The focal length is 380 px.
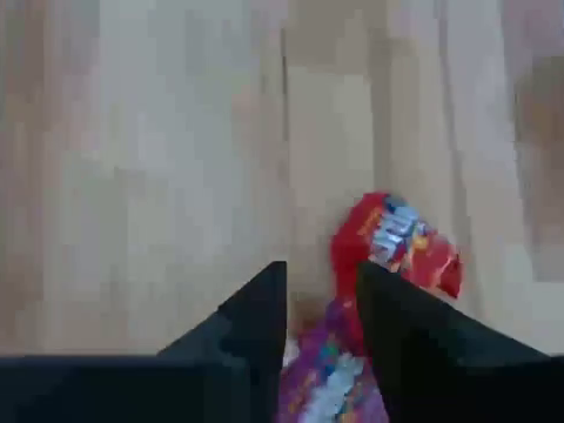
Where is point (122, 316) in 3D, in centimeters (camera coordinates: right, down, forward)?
(-6.5, 4.3, 15.7)

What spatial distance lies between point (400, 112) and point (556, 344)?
0.158 m

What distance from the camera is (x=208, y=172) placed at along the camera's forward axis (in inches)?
7.06

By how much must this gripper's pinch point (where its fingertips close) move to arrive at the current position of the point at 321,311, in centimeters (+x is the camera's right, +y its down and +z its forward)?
(0.6, 2.7, 6.8)

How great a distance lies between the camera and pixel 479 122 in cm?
22.8

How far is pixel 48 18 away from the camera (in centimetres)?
17.5

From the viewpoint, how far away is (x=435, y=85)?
0.738ft

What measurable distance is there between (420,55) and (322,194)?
111 millimetres

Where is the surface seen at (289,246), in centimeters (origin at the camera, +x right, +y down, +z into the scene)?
(0.4, 1.7, 18.1)

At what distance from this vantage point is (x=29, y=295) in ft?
0.493

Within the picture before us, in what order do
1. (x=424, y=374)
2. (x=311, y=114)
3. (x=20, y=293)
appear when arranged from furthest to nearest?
(x=311, y=114), (x=20, y=293), (x=424, y=374)

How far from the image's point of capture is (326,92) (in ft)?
0.672

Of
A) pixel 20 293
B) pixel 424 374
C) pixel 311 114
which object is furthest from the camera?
pixel 311 114

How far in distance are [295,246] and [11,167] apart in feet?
0.412

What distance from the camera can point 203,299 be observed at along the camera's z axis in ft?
0.547

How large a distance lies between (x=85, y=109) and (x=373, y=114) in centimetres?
14.4

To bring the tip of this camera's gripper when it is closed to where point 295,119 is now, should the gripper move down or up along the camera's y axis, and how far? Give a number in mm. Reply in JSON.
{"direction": "up", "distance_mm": 68}

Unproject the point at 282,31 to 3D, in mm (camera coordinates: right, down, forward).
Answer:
(0, -98, 206)

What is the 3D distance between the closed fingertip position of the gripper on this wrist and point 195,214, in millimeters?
85

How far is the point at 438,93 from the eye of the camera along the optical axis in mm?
224

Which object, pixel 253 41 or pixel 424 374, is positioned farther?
pixel 253 41

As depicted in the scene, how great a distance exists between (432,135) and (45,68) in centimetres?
19.8

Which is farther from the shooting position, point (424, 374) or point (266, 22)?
point (266, 22)

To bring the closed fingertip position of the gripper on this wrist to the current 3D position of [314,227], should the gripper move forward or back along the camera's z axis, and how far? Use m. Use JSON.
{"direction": "forward", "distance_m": 0.078}

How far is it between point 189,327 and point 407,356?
0.113m

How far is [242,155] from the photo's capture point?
18.5 centimetres

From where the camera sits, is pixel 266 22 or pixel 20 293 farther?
pixel 266 22
